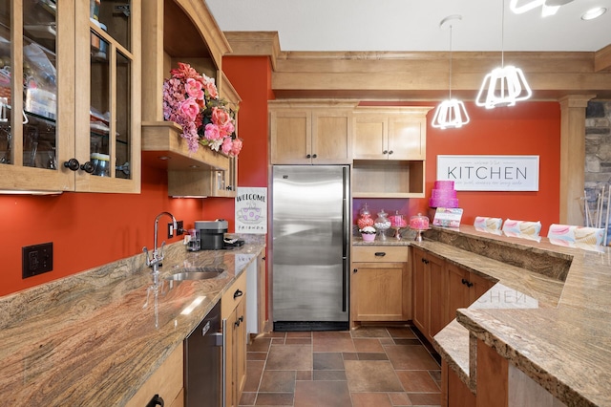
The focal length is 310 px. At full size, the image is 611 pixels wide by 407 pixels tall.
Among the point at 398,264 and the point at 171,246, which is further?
the point at 398,264

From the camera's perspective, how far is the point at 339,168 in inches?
129

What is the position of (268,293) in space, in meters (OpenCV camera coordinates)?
(-0.39, 0.97, 3.29)

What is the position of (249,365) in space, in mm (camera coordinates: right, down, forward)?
(-472, 1368, 2598)

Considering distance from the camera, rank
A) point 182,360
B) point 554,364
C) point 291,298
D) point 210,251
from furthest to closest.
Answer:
point 291,298, point 210,251, point 182,360, point 554,364

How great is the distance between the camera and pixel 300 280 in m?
3.29

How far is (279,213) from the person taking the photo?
326 cm

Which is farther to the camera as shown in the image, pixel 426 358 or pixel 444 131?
pixel 444 131

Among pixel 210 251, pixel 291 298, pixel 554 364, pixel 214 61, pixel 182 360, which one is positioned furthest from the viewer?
pixel 291 298

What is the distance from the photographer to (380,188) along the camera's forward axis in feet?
13.2

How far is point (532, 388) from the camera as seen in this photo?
68cm

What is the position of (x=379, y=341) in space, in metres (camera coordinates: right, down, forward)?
(0.74, 1.38, 3.06)

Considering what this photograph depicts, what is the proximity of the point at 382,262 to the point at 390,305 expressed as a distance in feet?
1.56

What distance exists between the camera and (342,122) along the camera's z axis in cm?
338

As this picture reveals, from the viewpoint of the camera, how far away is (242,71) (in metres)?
3.32

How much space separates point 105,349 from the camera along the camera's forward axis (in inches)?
35.7

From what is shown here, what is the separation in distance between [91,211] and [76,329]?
0.71 meters

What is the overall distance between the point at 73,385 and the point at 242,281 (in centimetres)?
139

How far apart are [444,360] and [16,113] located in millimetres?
1629

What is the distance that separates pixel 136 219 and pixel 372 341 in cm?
243

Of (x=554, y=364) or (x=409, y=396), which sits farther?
(x=409, y=396)

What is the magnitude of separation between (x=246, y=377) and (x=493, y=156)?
4029 millimetres

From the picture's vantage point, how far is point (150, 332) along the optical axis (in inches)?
40.3
